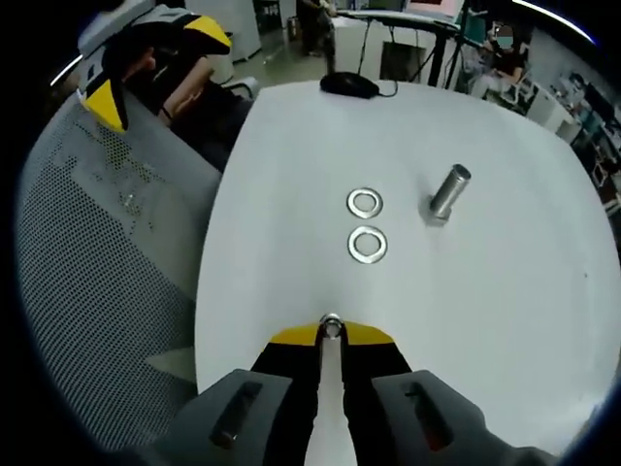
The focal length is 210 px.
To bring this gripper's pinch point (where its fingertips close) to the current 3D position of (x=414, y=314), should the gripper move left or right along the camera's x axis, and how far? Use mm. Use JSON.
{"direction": "right", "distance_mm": 63}

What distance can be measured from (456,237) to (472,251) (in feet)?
0.077

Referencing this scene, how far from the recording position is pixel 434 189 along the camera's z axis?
206 mm

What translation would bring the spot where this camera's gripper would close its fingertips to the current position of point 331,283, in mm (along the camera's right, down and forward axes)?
(-7, -12, 40)

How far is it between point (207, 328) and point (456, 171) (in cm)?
25.4

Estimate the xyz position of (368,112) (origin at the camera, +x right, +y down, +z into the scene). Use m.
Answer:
(0.067, -0.191, 0.281)

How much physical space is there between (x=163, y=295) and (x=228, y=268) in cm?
8.6

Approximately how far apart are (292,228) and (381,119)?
21.7 centimetres

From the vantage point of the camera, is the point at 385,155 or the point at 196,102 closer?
the point at 385,155

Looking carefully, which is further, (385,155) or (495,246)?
(385,155)

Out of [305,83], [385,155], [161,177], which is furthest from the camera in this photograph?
[305,83]

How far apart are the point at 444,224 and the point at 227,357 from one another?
24.2 cm

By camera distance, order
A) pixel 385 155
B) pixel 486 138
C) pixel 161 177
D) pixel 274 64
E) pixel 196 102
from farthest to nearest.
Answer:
pixel 274 64 > pixel 196 102 > pixel 486 138 > pixel 385 155 > pixel 161 177

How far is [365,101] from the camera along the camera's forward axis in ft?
0.982

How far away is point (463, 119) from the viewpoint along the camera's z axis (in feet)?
0.915

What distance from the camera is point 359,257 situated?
0.176 metres

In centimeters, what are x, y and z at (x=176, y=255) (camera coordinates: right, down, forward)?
(-16.5, 2.6, 18.1)

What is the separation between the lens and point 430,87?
13.38 inches

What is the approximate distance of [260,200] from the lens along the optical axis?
0.695ft

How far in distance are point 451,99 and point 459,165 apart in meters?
0.344

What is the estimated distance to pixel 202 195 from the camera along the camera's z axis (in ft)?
0.711

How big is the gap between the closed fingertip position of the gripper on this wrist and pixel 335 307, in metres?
0.032

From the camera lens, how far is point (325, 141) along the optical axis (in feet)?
0.821

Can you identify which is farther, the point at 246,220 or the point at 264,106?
the point at 264,106

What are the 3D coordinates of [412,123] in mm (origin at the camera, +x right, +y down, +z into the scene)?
(135, -168, 265)

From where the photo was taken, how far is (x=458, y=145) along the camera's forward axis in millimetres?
243

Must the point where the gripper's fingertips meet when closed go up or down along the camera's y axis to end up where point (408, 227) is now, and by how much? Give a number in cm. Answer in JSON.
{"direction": "up", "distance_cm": 6.0}
